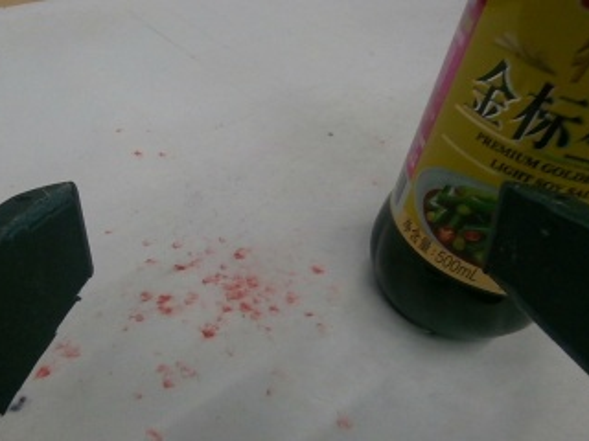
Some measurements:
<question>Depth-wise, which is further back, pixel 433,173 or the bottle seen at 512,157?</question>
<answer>Pixel 433,173</answer>
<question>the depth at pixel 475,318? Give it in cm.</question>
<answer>19.0 cm</answer>
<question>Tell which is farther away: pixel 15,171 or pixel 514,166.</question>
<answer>Pixel 15,171</answer>
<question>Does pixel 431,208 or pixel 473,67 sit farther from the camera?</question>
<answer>Pixel 431,208</answer>
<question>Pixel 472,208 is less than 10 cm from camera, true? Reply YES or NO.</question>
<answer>NO</answer>
